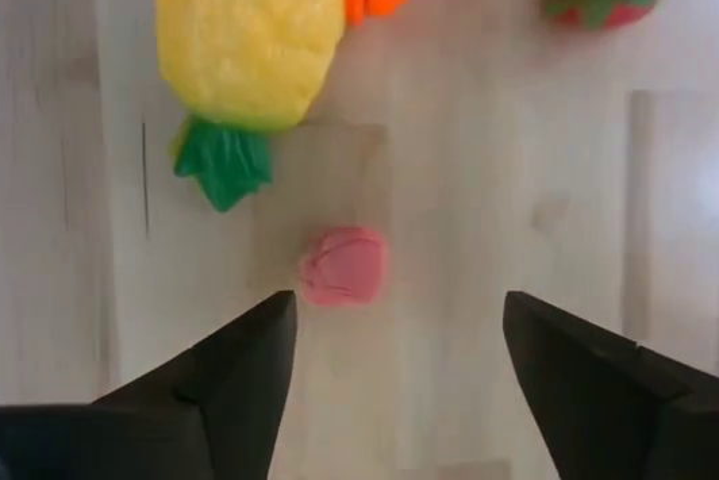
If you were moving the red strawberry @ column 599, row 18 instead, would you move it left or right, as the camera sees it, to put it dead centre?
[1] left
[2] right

1

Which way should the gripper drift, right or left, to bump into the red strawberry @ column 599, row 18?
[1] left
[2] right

2

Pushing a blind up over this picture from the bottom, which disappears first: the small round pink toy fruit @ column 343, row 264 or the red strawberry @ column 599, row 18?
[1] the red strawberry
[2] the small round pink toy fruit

2

